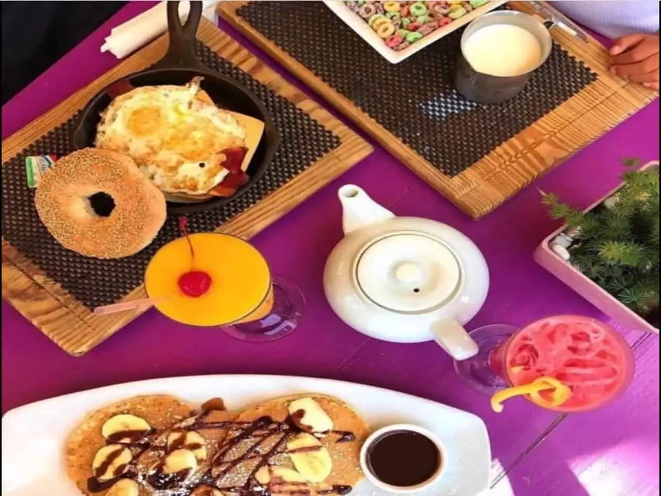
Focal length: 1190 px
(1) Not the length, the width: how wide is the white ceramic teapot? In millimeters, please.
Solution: 149
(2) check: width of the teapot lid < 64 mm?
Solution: no
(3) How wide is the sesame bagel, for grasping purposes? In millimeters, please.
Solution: 109
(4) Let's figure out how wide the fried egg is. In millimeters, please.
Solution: 126
